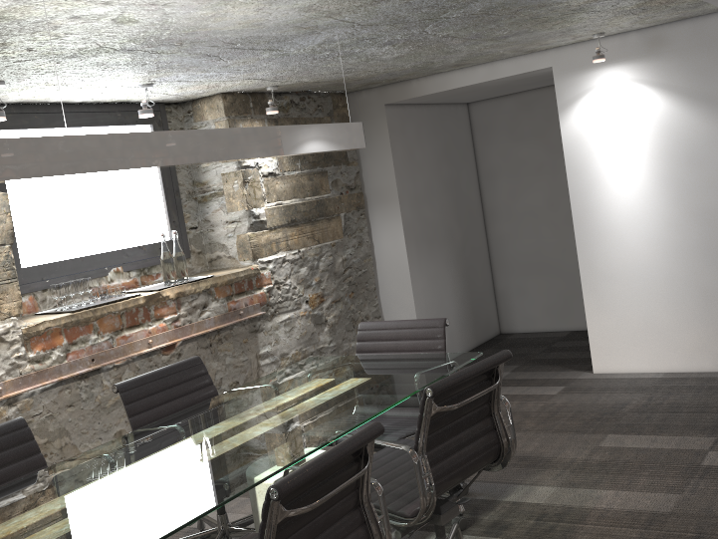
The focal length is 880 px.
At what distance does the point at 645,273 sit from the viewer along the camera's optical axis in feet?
18.1

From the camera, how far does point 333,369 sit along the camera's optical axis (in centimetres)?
382

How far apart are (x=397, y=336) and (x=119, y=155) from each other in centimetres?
172

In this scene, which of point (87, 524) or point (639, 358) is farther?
point (639, 358)

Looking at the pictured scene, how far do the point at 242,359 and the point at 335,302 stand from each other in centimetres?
101

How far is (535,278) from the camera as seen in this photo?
7.41 meters

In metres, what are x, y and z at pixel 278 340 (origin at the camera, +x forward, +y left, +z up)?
(5.61, 0.51, -0.45)

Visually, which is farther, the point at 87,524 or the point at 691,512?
the point at 691,512

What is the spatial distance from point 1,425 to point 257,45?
1.89 m

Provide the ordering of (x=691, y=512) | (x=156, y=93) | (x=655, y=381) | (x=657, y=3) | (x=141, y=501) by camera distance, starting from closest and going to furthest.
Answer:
(x=141, y=501) < (x=691, y=512) < (x=657, y=3) < (x=156, y=93) < (x=655, y=381)

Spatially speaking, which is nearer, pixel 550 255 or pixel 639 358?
pixel 639 358

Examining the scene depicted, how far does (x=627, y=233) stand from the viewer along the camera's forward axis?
5.55 meters

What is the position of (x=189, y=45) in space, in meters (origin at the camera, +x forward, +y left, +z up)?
(3.68, 0.70, 0.93)

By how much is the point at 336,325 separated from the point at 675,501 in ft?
9.71

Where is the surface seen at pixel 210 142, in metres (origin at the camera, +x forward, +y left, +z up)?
(3.02, 0.50, 0.43)

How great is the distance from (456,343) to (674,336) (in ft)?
6.35

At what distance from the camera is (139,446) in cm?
305

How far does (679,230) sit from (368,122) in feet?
7.70

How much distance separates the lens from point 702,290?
5352mm

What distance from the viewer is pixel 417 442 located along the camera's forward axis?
2762mm

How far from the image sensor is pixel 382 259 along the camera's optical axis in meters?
6.59

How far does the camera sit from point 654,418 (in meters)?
4.68

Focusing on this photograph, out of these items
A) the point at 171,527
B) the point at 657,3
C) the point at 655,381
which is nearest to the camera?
the point at 171,527
